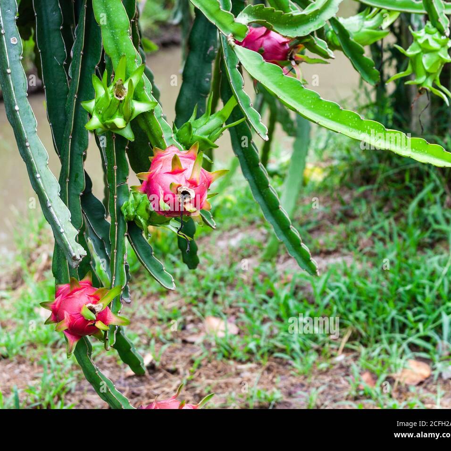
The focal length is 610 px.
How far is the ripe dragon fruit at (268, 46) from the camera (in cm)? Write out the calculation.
Edges: (245, 36), (293, 59)
Real size ~ 10.5 cm
Size in the image = sqrt((293 - 245)**2 + (59 - 36)**2) = 53 px
Depth = focal length * real size / size in the image = 610 * 10.5 / 53 = 120.8 cm
